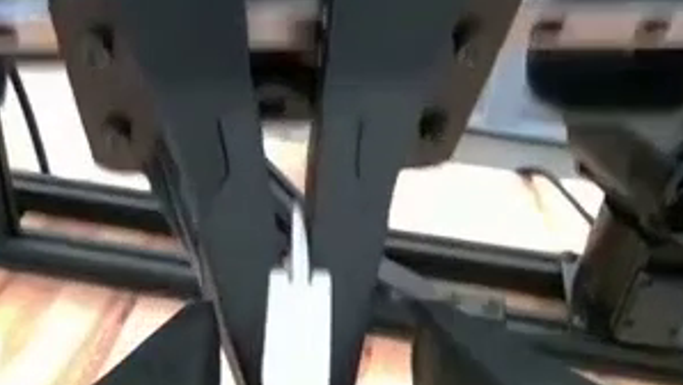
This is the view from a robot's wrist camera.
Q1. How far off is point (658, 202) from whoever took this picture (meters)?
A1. About 0.338 meters.

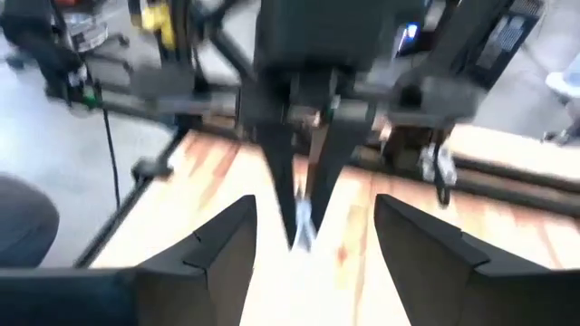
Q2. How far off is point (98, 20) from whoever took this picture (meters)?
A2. About 2.230 meters.

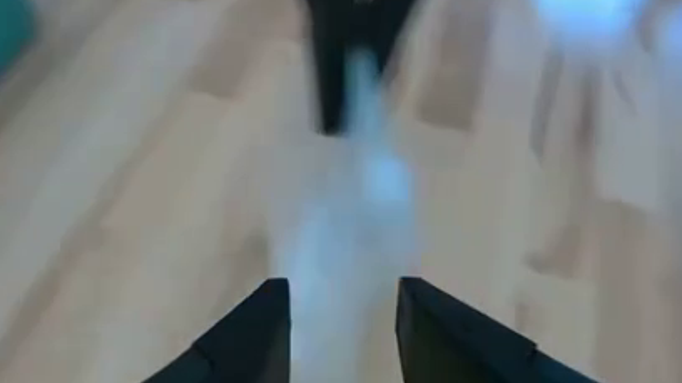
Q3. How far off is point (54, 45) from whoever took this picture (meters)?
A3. About 0.440 meters.

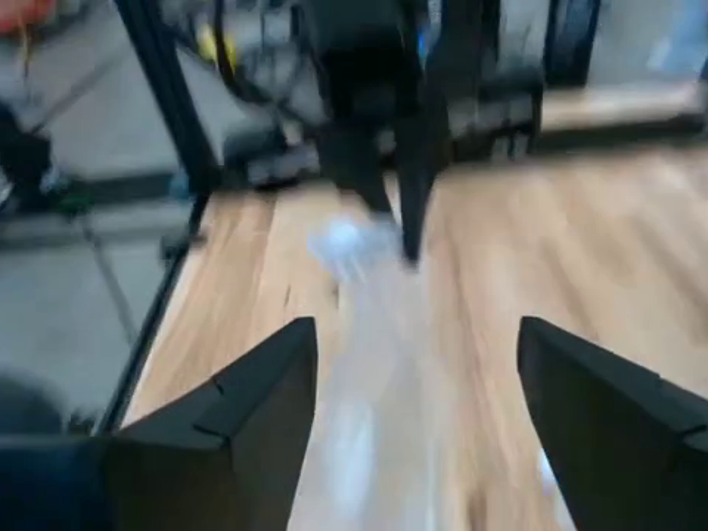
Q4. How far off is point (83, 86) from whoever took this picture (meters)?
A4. About 3.047 meters.

